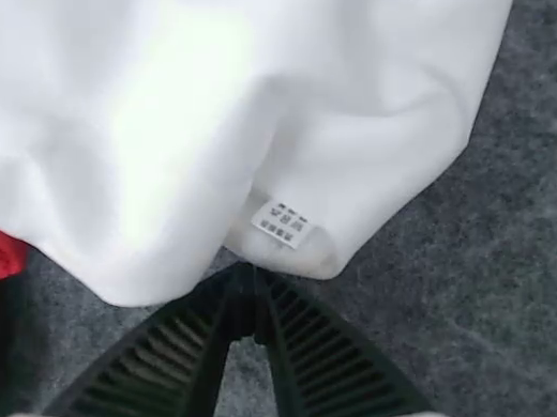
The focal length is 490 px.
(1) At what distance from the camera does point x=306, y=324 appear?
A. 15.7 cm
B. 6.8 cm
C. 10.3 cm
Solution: C.
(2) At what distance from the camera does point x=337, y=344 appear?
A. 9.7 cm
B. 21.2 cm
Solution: A.
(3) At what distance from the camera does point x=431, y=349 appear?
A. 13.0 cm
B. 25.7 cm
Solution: A.
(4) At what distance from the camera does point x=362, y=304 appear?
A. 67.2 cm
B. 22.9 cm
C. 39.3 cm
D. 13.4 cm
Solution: D.
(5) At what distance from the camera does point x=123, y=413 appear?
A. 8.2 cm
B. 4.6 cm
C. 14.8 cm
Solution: A.
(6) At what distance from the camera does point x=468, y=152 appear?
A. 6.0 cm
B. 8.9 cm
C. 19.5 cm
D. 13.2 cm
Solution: D.
